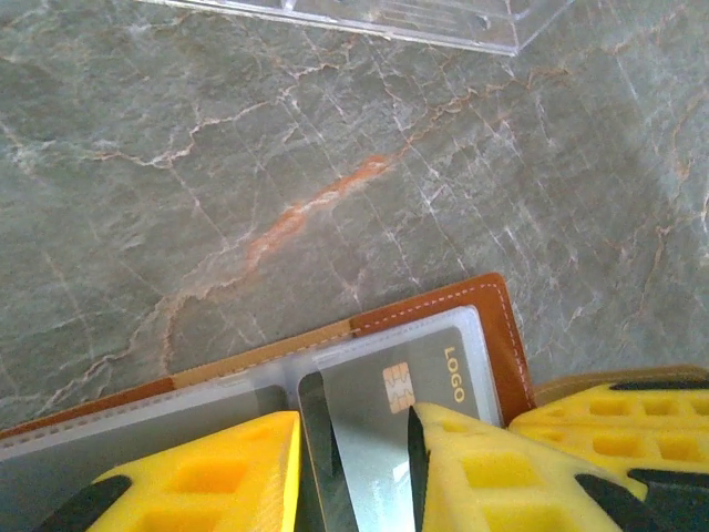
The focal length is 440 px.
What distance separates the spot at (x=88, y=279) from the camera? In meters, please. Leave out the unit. 0.089
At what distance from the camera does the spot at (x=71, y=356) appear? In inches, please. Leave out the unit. 3.4
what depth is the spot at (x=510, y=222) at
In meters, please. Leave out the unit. 0.154
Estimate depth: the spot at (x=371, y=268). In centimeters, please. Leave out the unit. 12.3
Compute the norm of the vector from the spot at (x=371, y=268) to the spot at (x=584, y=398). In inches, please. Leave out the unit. 3.0
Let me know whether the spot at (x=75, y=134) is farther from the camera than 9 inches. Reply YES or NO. NO
